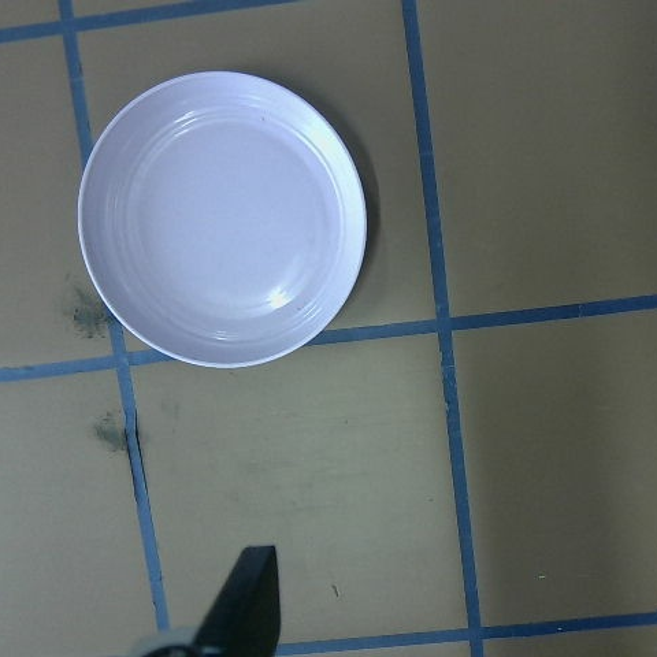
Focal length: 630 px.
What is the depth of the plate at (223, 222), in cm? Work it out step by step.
Actual size ≈ 20.0 cm
Edge pixels: (222, 71), (222, 366)
Apparent size = 366 - 71 = 295 px
Distance from the camera = focal length × actual size / apparent size = 630 × 20.0 / 295 = 42.7 cm
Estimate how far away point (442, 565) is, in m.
0.48
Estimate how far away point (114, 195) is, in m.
0.44
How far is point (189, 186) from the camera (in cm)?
45.2
